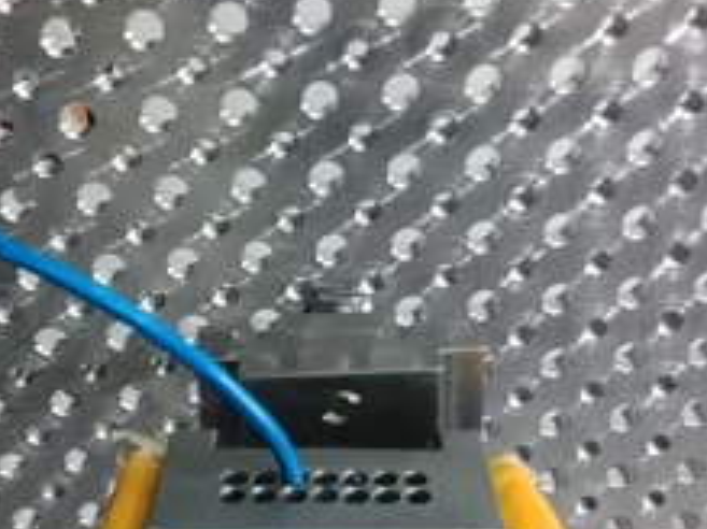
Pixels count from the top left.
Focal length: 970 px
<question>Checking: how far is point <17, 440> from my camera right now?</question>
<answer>around 27.7 centimeters</answer>
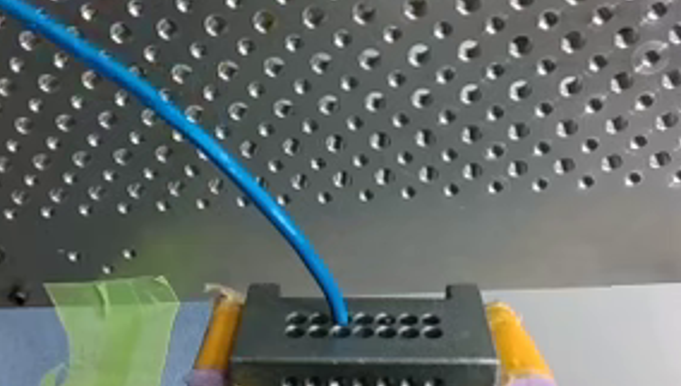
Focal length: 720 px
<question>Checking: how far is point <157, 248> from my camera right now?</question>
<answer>around 37.5 centimeters</answer>
